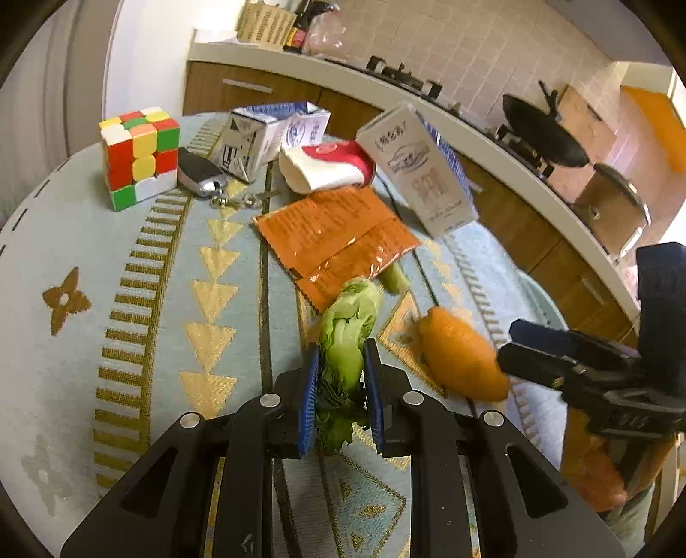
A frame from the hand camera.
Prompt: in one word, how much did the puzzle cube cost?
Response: unknown

Prompt: Could you estimate how far pixel (468, 197) is from the camera? No need to be exact. Tell me briefly.
Response: Pixel (468, 197) has a depth from the camera of 0.22m.

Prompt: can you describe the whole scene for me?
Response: a black gripper is closing on a green vegetable over a table with a patterned cloth, with a puzzle cube, some cartons, a key fob, an orange packet and an orange lumpy item around it. behind the table there's a kitchen counter with a stove, a dark pan and a pot. another black gripper and part of a hand show up on the right.

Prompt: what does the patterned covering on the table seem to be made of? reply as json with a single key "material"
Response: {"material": "fabric"}

Prompt: From pixel (271, 399), how far is the colour cube at (139, 155)? No need to be exact. Tell me briefly.
Response: Straight-line distance, pixel (271, 399) to the colour cube at (139, 155): 0.17m.

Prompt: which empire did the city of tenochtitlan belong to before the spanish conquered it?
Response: it was the capital of the aztec empire.

Prompt: Give me the range from the camera to the green vegetable stalk at (347, 331). No need to be exact. Use a full sentence.
Response: The picture puts the green vegetable stalk at (347, 331) at a depth of 0.12m.

